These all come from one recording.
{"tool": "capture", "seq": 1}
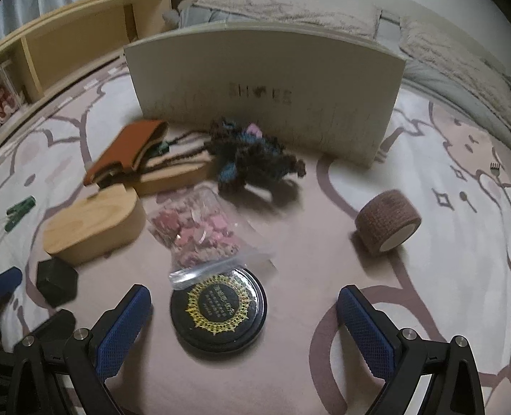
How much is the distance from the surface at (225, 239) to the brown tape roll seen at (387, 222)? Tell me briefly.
Just about 9.2 cm.
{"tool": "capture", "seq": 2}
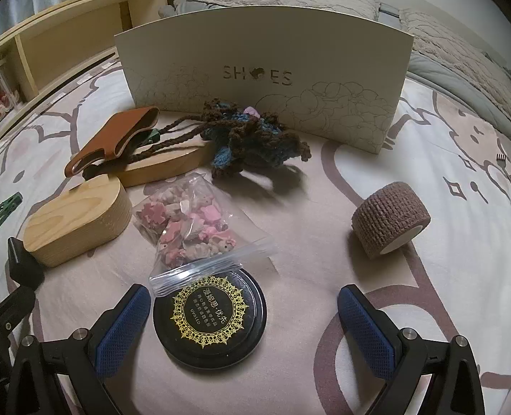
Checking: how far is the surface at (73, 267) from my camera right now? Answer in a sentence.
The depth is 10.1 cm.
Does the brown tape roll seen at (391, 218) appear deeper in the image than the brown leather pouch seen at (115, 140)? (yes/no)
No.
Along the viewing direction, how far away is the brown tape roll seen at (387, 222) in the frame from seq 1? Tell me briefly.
Roughly 10.7 cm.
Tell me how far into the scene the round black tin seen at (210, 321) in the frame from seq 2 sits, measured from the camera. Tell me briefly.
Roughly 7.4 cm from the viewpoint.
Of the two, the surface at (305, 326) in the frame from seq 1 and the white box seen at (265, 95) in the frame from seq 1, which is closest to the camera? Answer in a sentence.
Pretty sure it's the surface at (305, 326) in the frame from seq 1.
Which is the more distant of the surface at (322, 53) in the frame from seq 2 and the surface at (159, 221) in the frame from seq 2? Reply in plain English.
The surface at (322, 53) in the frame from seq 2, I'd say.
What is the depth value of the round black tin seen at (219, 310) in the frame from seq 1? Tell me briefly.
Roughly 9.4 cm from the viewpoint.
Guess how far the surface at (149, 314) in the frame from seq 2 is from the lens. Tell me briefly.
About 9.0 cm.
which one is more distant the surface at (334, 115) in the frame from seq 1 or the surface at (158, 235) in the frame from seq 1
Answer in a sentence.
It's the surface at (334, 115) in the frame from seq 1.
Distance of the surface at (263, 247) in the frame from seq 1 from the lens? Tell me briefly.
Estimated at 12.9 cm.
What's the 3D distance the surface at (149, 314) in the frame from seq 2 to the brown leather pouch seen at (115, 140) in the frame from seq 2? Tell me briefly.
About 11.1 cm apart.
